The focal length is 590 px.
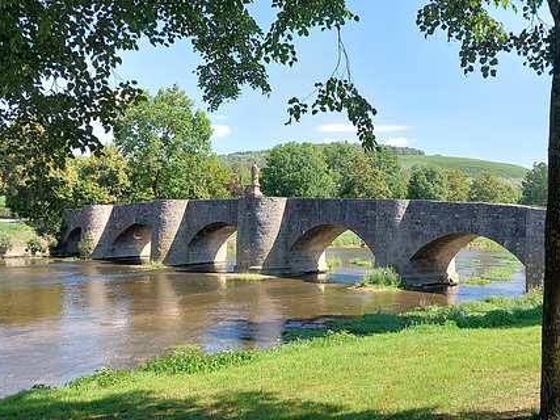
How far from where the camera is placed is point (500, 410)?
522cm

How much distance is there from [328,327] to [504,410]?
1003 centimetres

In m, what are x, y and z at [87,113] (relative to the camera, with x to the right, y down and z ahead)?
(-1.61, -0.81, 5.05)

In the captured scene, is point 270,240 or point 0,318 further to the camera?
point 270,240

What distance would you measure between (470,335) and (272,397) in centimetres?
489

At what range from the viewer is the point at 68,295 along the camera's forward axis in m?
22.3

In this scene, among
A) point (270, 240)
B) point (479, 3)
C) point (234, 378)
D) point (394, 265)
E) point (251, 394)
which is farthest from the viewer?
point (270, 240)

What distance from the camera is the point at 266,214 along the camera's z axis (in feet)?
96.1

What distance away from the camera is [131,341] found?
1421cm

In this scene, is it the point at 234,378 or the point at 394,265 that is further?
the point at 394,265

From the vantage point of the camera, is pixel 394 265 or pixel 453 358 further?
pixel 394 265

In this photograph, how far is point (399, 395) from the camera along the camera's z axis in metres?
6.48

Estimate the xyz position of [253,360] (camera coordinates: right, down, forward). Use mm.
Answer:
(-465, 2709, 10633)

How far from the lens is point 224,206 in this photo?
108 ft

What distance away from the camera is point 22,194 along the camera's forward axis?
259 inches

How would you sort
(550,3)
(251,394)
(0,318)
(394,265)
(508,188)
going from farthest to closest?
(508,188) → (394,265) → (0,318) → (251,394) → (550,3)

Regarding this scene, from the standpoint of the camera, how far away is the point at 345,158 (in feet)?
248

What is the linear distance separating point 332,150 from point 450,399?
74.3m

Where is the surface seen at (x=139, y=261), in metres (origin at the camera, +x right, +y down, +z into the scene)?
(-9.40, 3.49, 40.26)

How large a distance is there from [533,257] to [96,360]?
13723 millimetres

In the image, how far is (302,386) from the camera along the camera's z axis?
7.71 m

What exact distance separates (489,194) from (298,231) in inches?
1529

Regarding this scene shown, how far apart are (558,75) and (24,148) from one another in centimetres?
503
